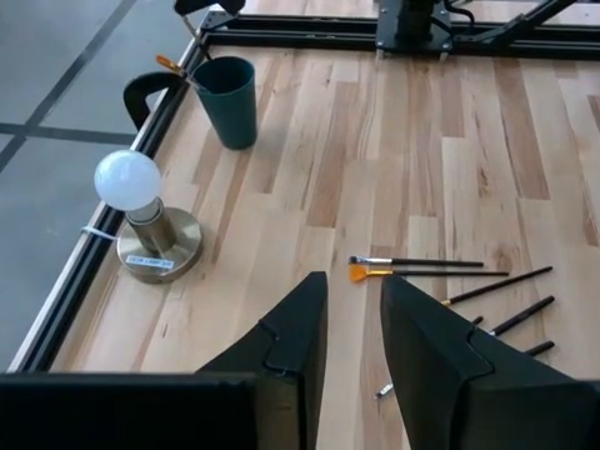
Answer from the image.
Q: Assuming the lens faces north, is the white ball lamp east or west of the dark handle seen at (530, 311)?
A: West
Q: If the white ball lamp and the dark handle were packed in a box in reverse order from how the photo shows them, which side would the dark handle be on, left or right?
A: Left
